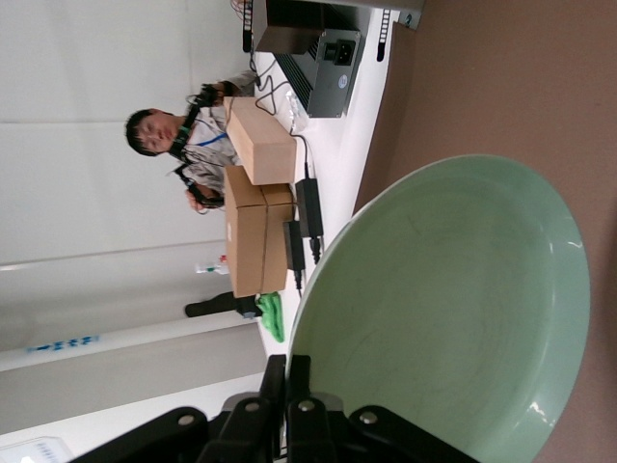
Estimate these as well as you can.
1. Distance between the point at (546, 341) and the plate near (453, 309) please
In centimetres, please.
5.8 centimetres
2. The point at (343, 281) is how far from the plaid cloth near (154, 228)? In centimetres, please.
not visible
